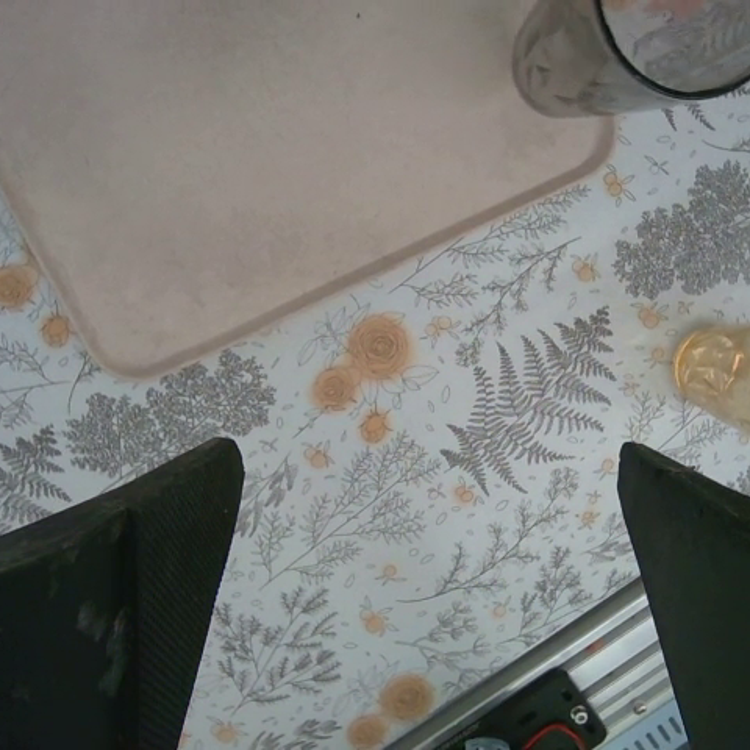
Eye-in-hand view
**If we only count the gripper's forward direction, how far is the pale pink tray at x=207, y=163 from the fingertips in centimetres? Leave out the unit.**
27.6

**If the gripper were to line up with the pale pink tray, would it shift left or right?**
left

